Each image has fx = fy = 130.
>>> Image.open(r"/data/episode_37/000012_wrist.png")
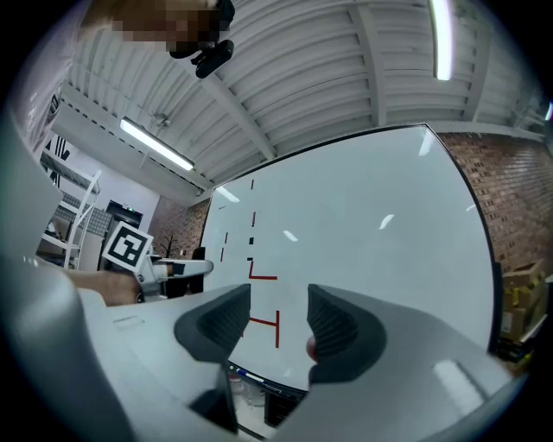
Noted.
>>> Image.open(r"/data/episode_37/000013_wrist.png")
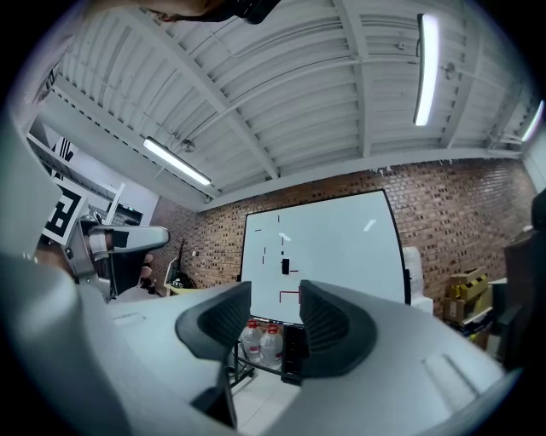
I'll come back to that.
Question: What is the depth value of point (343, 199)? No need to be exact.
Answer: 891 mm

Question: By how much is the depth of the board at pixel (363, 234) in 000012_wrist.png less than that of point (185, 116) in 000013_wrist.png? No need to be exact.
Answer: 961 mm

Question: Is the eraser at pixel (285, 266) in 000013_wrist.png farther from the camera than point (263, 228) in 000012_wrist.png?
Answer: yes

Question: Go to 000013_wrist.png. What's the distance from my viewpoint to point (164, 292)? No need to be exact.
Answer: 2611 mm

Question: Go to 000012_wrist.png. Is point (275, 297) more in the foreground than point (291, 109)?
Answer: yes

